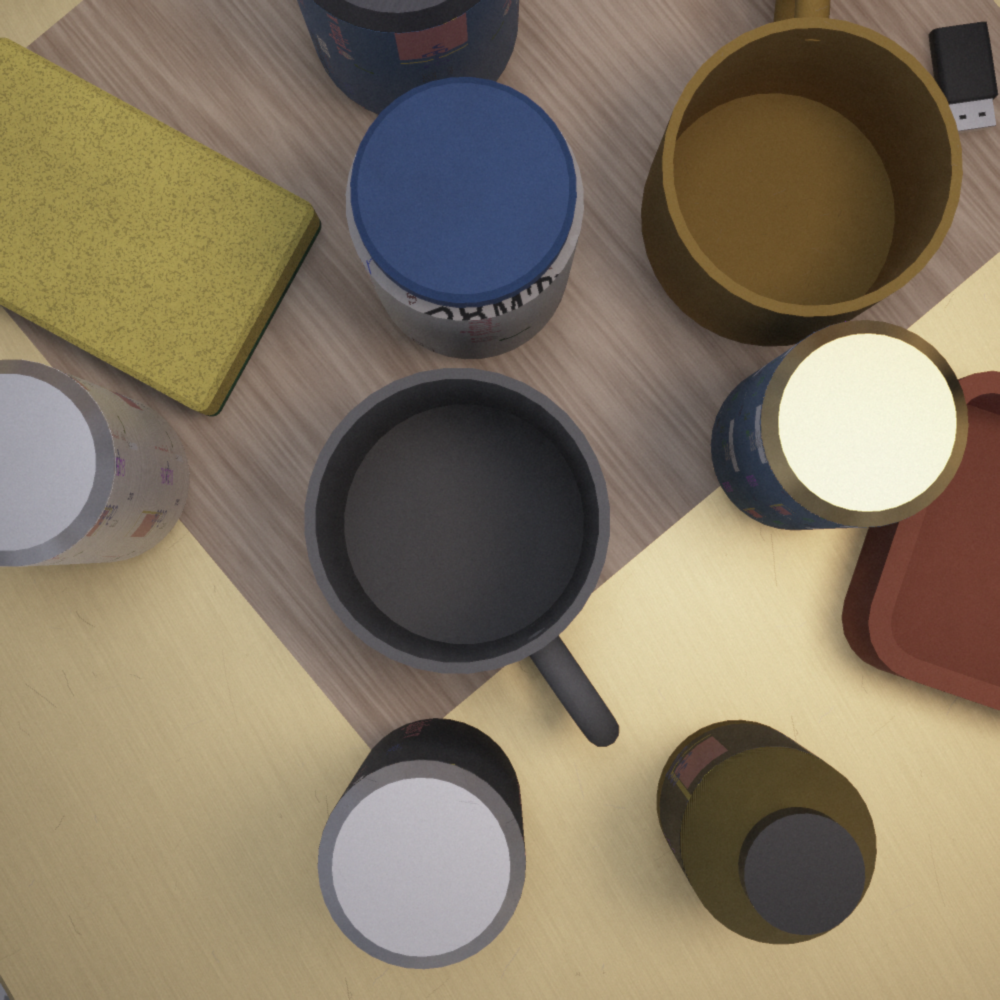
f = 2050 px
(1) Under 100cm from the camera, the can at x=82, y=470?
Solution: Yes
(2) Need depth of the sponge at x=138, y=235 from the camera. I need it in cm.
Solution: 62cm
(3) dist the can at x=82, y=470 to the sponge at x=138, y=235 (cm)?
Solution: 13cm
